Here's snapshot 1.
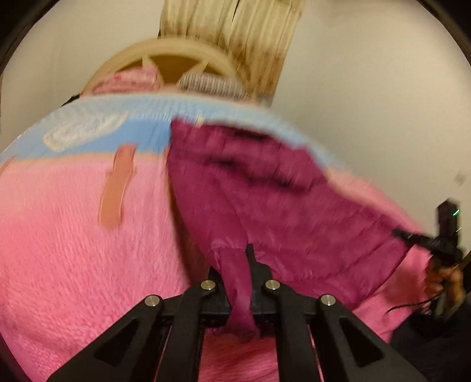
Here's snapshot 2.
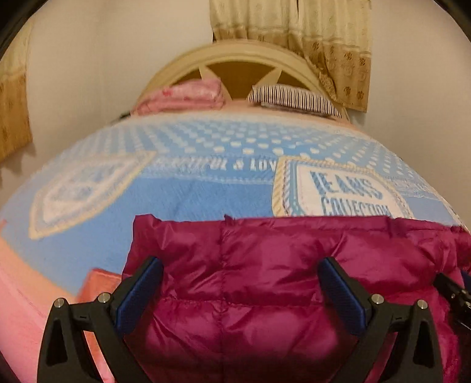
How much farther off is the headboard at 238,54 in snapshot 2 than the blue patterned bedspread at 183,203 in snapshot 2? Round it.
92 cm
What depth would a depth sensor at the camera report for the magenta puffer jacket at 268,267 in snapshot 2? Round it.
10 cm
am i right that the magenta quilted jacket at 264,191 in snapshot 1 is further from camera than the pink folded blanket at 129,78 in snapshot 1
no
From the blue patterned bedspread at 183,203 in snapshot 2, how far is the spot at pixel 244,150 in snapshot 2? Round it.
25 cm
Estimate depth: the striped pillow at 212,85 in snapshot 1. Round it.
130 cm
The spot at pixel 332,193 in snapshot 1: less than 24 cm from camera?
no
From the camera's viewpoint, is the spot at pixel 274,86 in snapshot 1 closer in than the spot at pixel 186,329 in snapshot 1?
no
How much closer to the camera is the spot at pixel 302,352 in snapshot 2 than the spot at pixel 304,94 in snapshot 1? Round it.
173 cm
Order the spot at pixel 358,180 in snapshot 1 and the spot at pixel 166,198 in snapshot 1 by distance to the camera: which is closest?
the spot at pixel 166,198 in snapshot 1
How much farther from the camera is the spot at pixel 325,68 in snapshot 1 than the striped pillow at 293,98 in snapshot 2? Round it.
31 cm
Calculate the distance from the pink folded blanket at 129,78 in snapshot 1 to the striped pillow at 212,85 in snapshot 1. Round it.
70 cm
